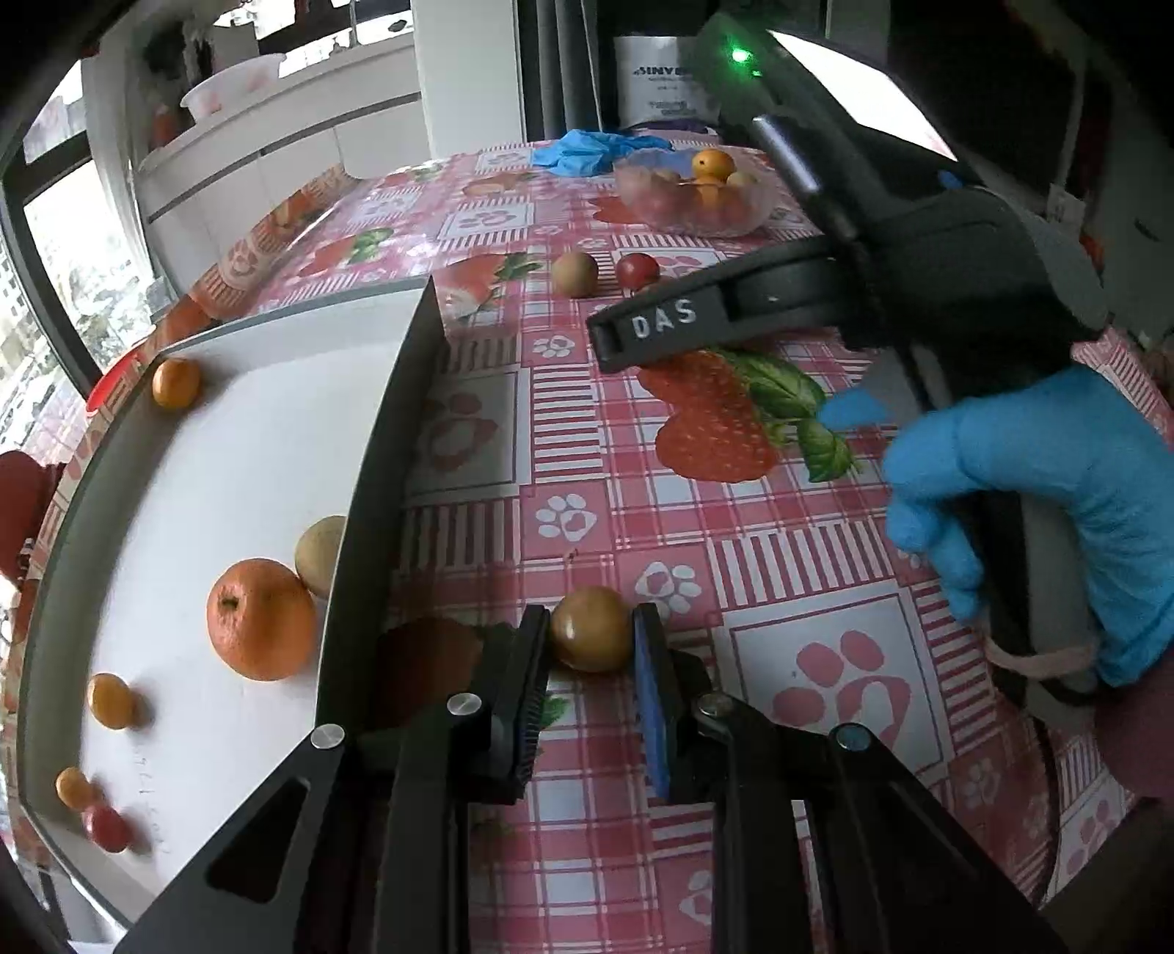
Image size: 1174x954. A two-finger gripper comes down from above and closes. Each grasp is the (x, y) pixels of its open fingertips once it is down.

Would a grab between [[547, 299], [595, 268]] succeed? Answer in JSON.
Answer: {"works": true}

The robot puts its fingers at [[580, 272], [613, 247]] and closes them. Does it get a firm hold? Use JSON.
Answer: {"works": false, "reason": "finger_hits_object"}

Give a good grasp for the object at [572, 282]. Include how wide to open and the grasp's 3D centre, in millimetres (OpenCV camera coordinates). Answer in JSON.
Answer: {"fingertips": [[541, 277], [609, 298]], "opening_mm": 47, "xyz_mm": [-10, -117, 227]}

